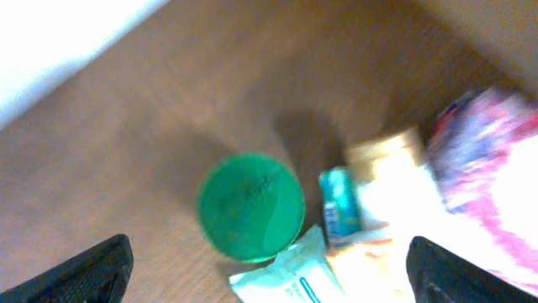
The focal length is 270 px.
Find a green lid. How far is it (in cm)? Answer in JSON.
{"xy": [250, 200], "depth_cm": 17.5}
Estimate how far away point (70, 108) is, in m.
0.284
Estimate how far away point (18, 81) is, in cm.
26.1
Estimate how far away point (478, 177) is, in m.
0.200
